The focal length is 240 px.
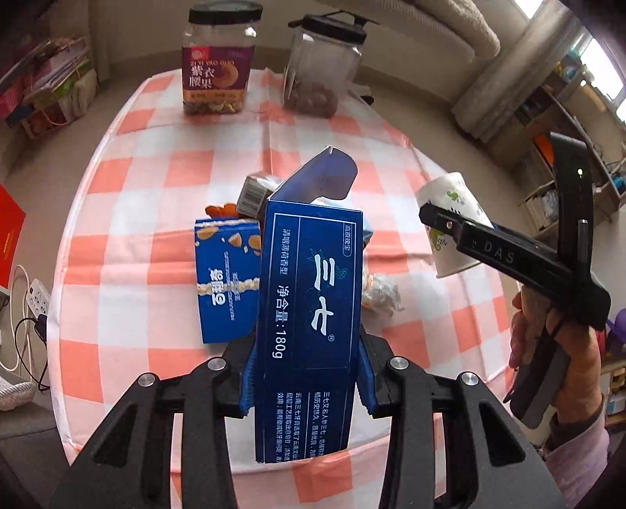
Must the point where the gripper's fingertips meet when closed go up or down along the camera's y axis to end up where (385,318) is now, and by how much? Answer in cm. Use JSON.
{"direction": "down", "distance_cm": 2.6}

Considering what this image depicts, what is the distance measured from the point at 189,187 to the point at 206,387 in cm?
23.3

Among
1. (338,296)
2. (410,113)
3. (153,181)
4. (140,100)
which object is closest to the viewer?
(338,296)

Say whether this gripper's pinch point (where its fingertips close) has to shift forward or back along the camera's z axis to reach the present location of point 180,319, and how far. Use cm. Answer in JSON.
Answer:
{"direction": "forward", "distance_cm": 5.5}

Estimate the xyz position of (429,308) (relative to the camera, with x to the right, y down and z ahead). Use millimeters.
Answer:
(144, 58, 257)

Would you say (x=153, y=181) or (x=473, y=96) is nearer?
(x=153, y=181)

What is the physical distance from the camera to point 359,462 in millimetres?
168

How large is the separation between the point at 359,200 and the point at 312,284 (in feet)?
0.74

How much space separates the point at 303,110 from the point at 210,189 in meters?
0.20

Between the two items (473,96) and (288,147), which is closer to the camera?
(288,147)

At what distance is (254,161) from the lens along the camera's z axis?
0.886ft

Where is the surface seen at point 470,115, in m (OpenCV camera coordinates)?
(0.965, -0.854, 0.997)

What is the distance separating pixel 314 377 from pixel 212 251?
0.14m

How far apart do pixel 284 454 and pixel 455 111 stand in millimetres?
1724

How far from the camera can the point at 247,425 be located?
0.540 feet

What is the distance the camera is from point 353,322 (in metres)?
0.09

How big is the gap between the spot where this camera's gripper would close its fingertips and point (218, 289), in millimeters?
88

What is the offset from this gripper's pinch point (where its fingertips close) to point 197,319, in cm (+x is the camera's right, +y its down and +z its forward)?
(-9.6, 1.7, 5.9)

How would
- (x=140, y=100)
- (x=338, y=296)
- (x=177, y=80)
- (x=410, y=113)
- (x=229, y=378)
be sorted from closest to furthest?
(x=229, y=378), (x=338, y=296), (x=140, y=100), (x=177, y=80), (x=410, y=113)

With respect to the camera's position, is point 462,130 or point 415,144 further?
point 462,130

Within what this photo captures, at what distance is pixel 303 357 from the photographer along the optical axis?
87mm

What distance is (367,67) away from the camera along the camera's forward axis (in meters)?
0.97

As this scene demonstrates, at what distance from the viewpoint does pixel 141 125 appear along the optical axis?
25.1cm

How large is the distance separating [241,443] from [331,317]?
163 mm

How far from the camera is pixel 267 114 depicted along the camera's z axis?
0.31m

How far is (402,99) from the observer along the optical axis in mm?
1073

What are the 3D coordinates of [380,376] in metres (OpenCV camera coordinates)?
(0.025, 0.041, 0.074)
